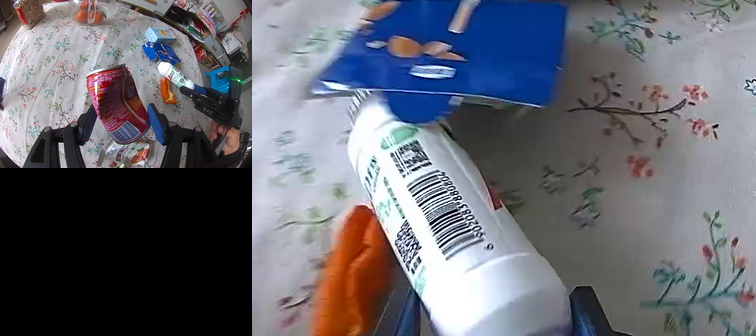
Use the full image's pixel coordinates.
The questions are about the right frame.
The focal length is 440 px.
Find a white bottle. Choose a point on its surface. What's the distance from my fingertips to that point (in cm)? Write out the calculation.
Where the fingertips would meet: pixel (498, 308), depth ≈ 12.9 cm
White bottle: pixel (464, 236), depth ≈ 11.2 cm
Ahead = object depth - fingertip depth = 11.2 - 12.9 = -1.7 cm
Right of the fingertips ≈ -0.9 cm
Down from the fingertips ≈ -2.4 cm
Total distance = √(ahead² + right² + down²) = √((-1.7)² + (-0.9)² + (-2.4)²) = 3.1 cm
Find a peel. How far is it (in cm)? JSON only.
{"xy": [350, 278], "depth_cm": 13.9}
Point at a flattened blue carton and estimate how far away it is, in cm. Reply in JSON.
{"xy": [450, 58], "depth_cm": 15.3}
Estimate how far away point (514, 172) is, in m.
0.166
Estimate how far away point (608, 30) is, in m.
0.190
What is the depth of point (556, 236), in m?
0.154
